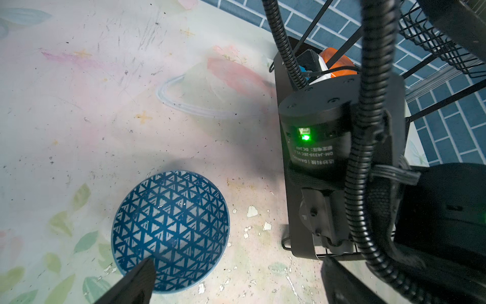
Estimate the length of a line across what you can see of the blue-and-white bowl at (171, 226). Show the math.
Actual size: about 11.8 cm
Opposite edges: (122, 202), (221, 257)
Size in pixels = sqrt((221 - 122)^2 + (257 - 202)^2) = 113 px
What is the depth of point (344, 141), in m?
0.09
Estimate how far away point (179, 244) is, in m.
0.21
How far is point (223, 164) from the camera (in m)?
0.30
